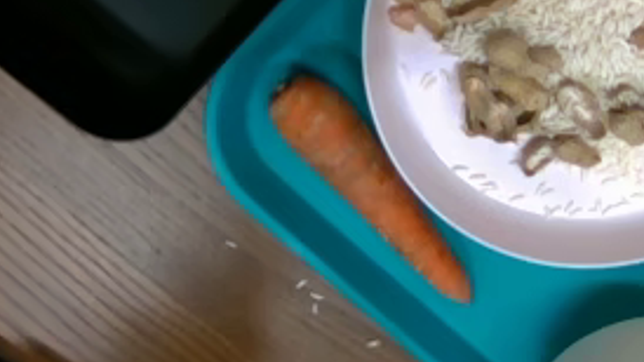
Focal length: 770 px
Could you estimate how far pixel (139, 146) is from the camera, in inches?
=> 12.7 in
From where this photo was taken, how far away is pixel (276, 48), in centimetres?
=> 29.8 cm
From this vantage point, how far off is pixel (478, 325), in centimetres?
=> 34.9 cm
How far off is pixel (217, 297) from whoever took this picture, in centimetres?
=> 35.1 cm
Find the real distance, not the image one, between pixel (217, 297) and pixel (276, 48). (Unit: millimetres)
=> 120 mm
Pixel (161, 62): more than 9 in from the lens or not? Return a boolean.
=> true
